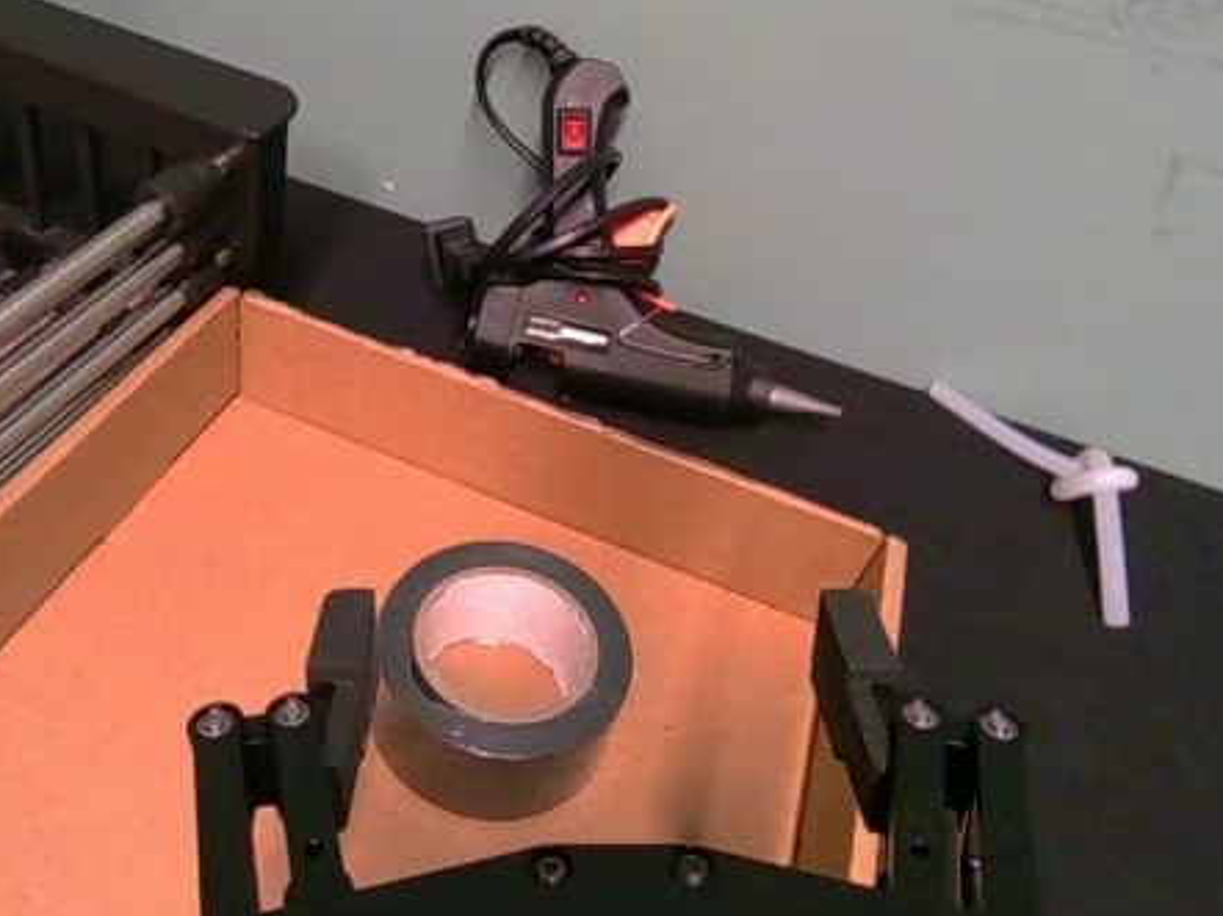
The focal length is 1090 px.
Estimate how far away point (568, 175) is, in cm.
34.7
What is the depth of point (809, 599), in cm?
29.9
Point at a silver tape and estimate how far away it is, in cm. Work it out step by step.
Pixel: (482, 756)
Endpoints: (501, 818), (509, 544)
Size in pixels = √((509 - 501)² + (818 - 544)²) = 274 px
Physical size ≈ 6.1 cm
Distance = focal length · physical size / size in pixels = 1090 · 6.1 / 274 = 24.3 cm
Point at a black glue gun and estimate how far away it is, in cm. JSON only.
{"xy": [563, 286], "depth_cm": 35.1}
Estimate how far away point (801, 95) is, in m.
0.349
